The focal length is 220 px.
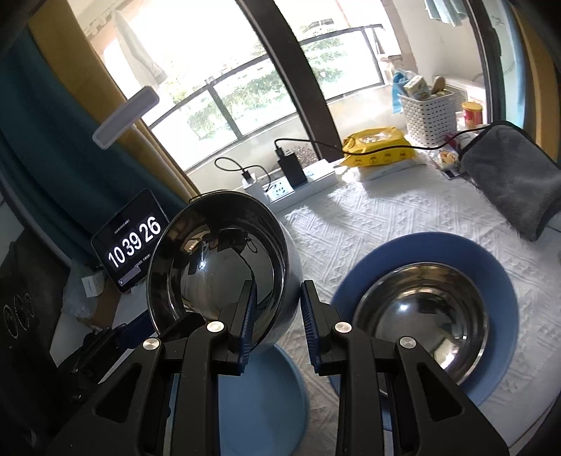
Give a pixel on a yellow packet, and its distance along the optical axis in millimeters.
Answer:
(383, 157), 341 millimeters

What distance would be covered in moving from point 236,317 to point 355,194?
34.0 cm

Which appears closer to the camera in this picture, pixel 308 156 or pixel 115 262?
pixel 115 262

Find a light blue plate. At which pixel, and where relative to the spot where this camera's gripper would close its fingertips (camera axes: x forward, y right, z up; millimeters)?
[259,400], offset (61, -21, -160)

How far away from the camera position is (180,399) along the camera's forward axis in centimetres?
4.2

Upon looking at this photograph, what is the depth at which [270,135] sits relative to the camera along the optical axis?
185.0 cm

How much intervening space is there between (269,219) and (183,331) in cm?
9.1

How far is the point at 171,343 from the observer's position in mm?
71

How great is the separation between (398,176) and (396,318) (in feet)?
0.91

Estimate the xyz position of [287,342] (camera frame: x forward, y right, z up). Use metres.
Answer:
(0.241, 0.013, -0.140)

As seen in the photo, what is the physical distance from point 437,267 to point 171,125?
2167 millimetres

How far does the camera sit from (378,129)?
0.36 meters

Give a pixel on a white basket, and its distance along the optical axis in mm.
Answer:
(431, 112), 279 mm

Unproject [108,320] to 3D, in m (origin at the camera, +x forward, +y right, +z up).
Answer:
(0.402, -0.448, -0.240)

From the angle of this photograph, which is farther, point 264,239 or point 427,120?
point 427,120

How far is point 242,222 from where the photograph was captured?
16.4 centimetres

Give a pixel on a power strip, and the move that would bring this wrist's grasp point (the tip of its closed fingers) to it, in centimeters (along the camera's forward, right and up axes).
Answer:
(315, 182), offset (28.2, 7.4, 12.8)

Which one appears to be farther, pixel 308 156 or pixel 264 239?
pixel 308 156

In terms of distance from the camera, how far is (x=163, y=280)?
155mm

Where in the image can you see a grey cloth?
(512,175)

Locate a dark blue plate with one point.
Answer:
(498, 281)

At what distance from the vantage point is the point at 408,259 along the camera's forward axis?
0.17 metres

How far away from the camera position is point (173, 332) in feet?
0.35
